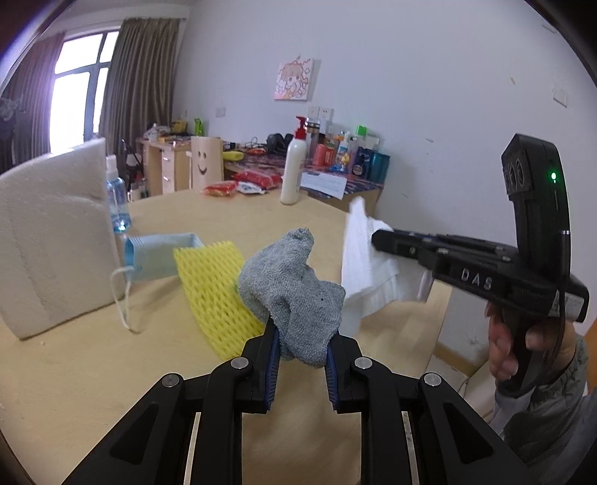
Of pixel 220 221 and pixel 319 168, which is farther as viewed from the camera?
pixel 319 168

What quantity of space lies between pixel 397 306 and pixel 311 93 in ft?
4.389

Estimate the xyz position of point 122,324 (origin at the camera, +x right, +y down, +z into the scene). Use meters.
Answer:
(-0.172, 0.063, 0.167)

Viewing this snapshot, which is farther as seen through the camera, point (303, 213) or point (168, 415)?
point (303, 213)

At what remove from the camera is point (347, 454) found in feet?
0.377

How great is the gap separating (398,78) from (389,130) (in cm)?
29.4

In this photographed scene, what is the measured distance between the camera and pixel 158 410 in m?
0.051

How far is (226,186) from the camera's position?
48.6cm

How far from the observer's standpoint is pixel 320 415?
0.465 feet

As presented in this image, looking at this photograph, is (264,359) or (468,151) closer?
(264,359)

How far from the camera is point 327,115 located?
1.098 meters

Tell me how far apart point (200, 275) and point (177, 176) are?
1.579m

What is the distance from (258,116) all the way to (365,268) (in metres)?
1.688

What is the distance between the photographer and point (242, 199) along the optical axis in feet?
1.613

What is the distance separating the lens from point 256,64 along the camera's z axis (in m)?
1.265

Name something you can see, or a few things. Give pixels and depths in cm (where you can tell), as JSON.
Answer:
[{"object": "blue face mask", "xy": [161, 256], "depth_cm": 18.7}, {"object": "yellow foam net", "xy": [213, 291]}, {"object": "blue spray bottle", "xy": [116, 202], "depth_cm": 27.6}, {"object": "white foam block", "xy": [49, 231]}, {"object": "grey sock", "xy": [295, 287], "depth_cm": 10.7}]

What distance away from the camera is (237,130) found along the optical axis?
1.628 metres

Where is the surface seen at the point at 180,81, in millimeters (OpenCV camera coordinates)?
(-1677, -2492, 2139)
